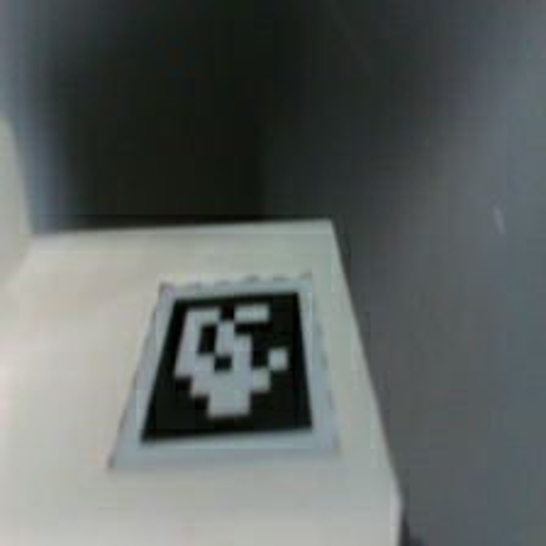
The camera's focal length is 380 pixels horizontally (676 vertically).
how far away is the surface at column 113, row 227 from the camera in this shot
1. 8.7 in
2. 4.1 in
2.
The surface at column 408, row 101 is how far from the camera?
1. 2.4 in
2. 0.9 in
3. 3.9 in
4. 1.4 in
3.
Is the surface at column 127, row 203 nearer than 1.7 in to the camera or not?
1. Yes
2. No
2.
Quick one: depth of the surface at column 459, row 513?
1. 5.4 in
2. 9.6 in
1.
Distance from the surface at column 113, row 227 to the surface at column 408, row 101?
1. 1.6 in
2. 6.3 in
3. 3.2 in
3.
